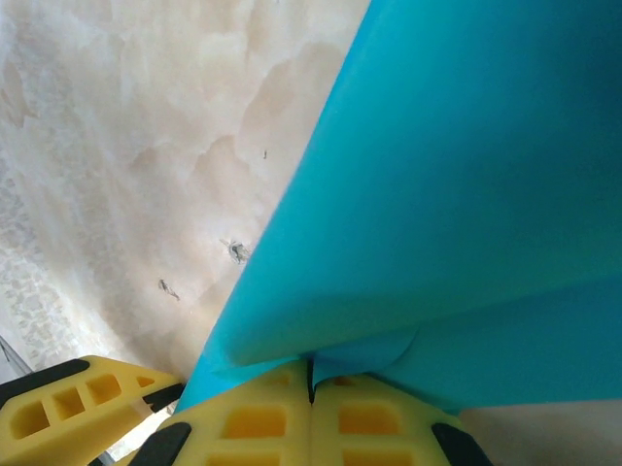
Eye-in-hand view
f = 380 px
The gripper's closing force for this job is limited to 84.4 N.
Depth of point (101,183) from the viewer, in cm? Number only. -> 14.8
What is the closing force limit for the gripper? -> The closing force limit is 84.4 N.
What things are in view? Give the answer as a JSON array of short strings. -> ["blue sheet of material", "yellow and black gripper fingers", "beige mottled surface with dark marks"]
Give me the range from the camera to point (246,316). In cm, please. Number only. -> 9.9
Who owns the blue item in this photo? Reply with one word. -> Unknown
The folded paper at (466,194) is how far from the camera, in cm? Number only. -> 5.6
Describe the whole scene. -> A smooth blue sheet of material fills much of the right side of the view, with a fold near the bottom. Yellow gripper fingers with black parts reach in along the bottom edge. Behind them is a pale, mottled surface with a few small dark marks.
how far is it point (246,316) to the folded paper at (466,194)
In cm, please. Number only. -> 6.5
